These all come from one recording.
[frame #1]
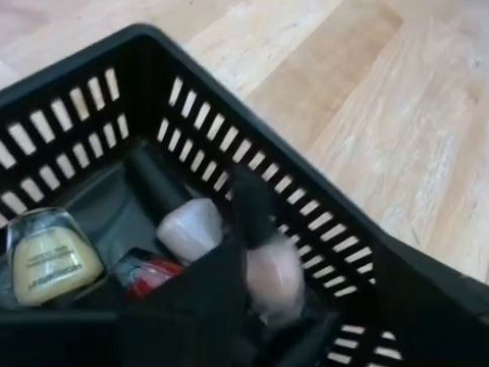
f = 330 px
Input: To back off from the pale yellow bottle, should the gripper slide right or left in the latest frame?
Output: right
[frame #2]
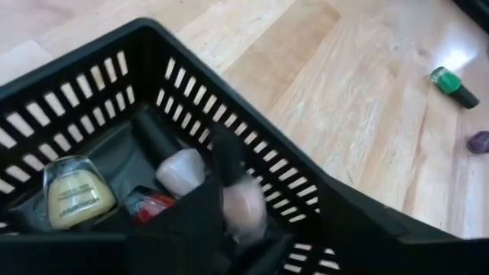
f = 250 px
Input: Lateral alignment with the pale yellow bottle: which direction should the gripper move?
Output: left
